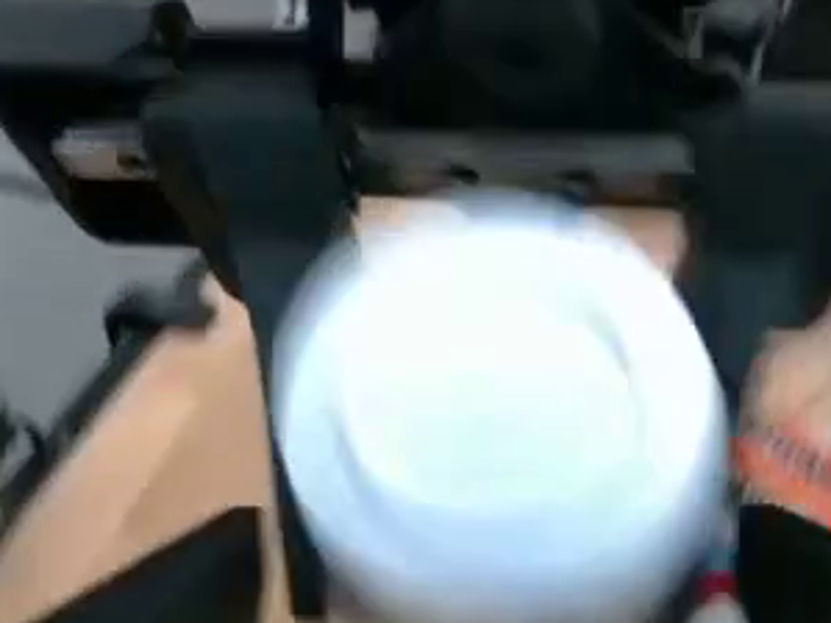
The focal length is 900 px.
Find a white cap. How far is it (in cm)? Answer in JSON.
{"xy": [501, 410], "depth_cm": 9.4}
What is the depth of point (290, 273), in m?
0.138
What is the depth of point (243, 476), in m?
0.432
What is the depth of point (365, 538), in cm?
8.9
